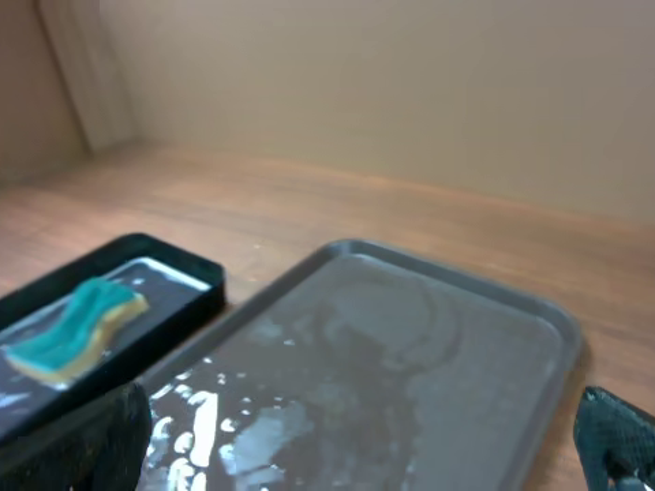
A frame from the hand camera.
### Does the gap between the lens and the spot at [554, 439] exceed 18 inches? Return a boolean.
False

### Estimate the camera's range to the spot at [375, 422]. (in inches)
About 14 inches.

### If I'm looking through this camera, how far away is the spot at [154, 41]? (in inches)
About 35 inches.

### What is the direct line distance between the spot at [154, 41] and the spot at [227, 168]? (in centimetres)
About 30 centimetres.

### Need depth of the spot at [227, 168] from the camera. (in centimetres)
About 83 centimetres.

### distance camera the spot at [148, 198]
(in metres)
About 0.75 metres.

